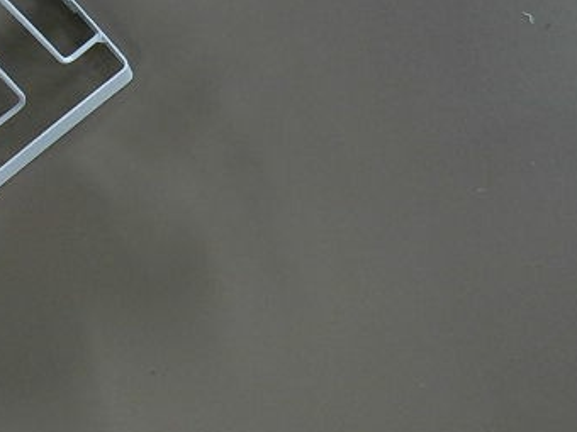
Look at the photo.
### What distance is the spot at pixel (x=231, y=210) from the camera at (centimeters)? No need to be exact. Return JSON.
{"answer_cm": 43}

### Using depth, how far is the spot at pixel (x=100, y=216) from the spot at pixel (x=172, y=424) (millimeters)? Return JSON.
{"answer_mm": 121}

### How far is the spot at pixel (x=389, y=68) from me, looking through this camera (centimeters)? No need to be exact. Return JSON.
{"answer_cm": 45}

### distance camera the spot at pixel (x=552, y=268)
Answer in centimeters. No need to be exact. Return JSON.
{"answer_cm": 42}

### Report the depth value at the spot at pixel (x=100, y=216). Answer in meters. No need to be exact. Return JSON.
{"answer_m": 0.43}

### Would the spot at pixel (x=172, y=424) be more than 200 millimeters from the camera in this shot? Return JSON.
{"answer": true}

